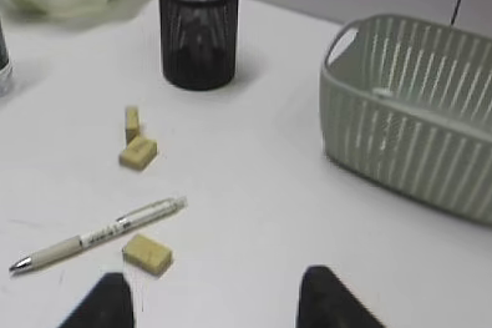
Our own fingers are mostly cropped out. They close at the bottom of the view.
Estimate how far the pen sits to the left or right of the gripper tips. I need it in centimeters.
8.4 centimeters left
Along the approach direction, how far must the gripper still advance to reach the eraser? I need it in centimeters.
About 29.0 centimeters
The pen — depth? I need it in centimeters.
About 46.5 centimeters
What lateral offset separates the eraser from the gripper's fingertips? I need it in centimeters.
4.9 centimeters left
